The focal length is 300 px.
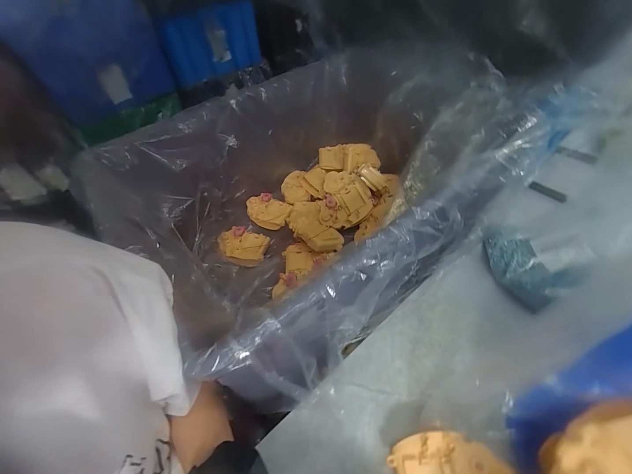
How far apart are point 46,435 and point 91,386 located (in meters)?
0.025

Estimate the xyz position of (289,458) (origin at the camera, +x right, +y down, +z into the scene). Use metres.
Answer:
(-0.026, 0.217, 0.292)

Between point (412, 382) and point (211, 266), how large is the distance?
0.349 metres

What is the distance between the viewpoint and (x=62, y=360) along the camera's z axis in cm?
14.2

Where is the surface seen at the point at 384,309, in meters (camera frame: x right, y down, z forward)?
(0.086, 0.091, 0.374)

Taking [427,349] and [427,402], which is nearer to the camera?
[427,402]

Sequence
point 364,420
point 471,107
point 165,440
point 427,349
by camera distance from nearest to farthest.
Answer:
point 165,440 < point 364,420 < point 427,349 < point 471,107

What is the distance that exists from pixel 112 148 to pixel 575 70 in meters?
0.677

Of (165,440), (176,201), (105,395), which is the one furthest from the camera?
(176,201)

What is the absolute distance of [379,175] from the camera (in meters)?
0.573

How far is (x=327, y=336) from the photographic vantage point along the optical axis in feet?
0.968

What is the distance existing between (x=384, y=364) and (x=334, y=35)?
638 mm

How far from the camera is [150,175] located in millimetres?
468

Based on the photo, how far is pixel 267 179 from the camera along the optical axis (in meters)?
0.655

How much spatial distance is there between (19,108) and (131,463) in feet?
4.115

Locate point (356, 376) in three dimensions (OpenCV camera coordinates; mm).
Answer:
(46, 159, 339)

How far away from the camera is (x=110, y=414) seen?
0.567 feet

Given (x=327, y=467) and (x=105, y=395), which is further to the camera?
(x=327, y=467)

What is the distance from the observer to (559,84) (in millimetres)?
426

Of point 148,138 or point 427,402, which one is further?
point 148,138

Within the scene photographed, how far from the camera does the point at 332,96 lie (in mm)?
639

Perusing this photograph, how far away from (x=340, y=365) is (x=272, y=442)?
103 mm

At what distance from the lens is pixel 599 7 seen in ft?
1.224
